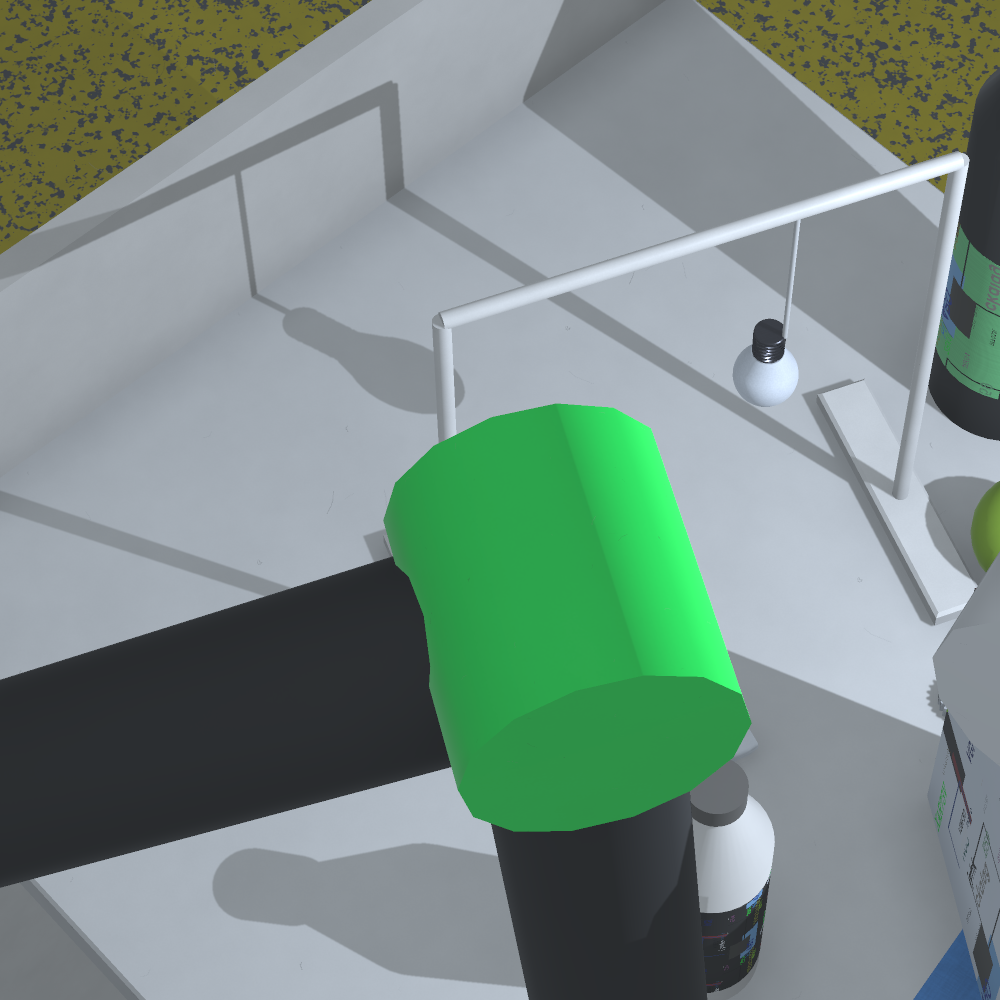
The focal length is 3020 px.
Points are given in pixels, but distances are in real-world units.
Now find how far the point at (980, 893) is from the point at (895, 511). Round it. 0.3m
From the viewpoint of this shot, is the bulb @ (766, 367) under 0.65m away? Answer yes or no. no
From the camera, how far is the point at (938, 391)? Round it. 1.7m
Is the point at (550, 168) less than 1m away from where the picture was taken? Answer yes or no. no
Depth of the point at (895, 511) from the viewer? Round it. 1.7m
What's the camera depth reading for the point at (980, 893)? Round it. 1.5m
